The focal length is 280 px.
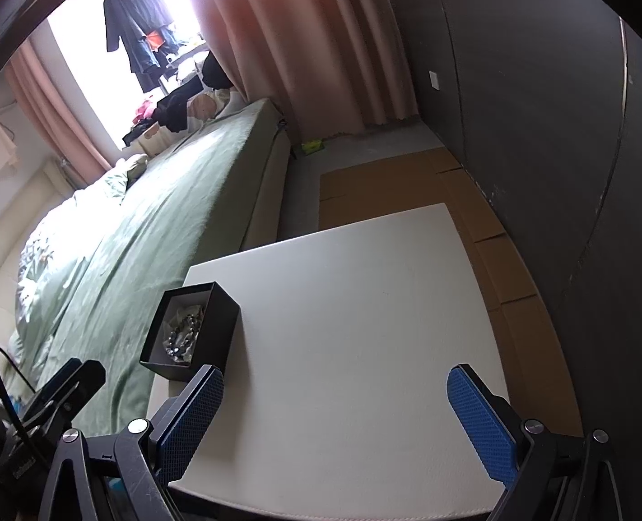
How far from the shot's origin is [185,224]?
594 millimetres

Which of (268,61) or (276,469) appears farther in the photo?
(268,61)

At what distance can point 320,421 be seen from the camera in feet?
0.720

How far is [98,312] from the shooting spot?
1.673 ft

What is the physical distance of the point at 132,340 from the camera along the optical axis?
1.287 feet

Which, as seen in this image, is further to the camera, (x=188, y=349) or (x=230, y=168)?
(x=230, y=168)

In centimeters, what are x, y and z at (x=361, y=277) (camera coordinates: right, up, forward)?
(4.6, -1.9, 31.2)

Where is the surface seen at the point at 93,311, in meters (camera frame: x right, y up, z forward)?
(-0.587, -0.111, 0.526)

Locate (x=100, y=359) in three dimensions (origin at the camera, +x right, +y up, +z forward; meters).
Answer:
(-0.446, -0.181, 0.397)

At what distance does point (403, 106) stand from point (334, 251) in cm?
139.7

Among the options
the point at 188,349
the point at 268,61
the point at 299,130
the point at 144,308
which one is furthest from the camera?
the point at 299,130

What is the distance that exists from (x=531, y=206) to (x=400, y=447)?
27.22 inches

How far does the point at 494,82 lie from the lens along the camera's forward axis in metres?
0.526

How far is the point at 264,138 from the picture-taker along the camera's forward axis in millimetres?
1089

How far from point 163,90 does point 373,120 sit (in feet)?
5.555

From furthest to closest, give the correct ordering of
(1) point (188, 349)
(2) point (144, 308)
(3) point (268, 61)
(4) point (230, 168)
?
1. (3) point (268, 61)
2. (4) point (230, 168)
3. (2) point (144, 308)
4. (1) point (188, 349)

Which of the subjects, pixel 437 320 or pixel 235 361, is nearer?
pixel 437 320

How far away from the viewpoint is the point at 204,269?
43.3 cm

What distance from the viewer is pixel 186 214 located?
63.1 cm

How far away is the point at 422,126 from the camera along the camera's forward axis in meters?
1.397

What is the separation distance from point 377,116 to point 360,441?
1581 millimetres

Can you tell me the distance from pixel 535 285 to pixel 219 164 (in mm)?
1005

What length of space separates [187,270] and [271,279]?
0.719ft
